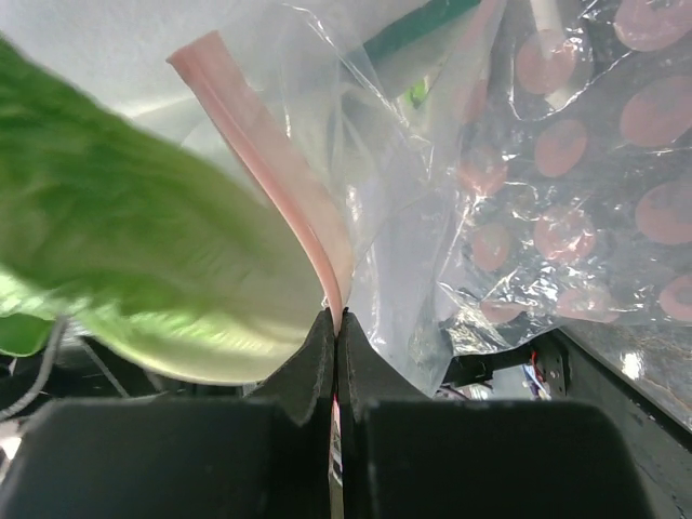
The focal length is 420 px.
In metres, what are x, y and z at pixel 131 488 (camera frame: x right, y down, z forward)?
(-0.015, 0.016, 0.030)

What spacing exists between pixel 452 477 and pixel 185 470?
0.020m

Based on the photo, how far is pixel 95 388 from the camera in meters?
0.226

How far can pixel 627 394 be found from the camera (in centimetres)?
37.9

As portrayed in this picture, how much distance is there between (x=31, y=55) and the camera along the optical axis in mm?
272

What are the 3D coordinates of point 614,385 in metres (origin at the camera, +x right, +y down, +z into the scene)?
(0.257, 0.118, 0.397)

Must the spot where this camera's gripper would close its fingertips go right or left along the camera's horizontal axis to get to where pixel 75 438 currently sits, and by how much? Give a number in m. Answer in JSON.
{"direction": "left", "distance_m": 0.019}

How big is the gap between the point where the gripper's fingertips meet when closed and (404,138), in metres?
0.225

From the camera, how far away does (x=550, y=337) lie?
0.514 meters

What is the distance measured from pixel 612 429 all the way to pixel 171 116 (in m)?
0.313

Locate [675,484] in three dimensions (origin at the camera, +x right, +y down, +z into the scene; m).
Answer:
(0.266, 0.180, 0.337)

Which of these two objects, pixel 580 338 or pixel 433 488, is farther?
pixel 580 338

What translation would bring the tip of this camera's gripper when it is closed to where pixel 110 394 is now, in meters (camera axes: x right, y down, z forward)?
(-0.127, 0.053, 0.083)

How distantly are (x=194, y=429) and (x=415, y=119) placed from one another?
0.328 metres

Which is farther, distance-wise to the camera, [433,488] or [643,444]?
[643,444]

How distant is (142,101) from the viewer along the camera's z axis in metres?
0.284

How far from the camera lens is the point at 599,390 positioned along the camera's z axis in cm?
42.5

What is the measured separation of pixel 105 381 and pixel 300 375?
0.183 m

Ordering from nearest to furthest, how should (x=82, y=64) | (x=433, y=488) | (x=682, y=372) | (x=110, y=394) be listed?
(x=433, y=488)
(x=110, y=394)
(x=82, y=64)
(x=682, y=372)

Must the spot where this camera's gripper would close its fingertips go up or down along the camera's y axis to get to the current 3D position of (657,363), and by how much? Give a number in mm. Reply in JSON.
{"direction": "down", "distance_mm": 59}

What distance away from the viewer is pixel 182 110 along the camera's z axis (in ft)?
0.942

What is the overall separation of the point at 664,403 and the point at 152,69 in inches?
17.62

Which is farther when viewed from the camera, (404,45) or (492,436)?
(404,45)

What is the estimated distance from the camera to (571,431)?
0.107 ft

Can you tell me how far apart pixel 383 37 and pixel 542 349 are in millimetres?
435

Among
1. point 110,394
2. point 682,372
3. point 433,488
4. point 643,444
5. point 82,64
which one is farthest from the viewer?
point 643,444

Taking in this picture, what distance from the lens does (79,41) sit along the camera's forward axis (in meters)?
0.267
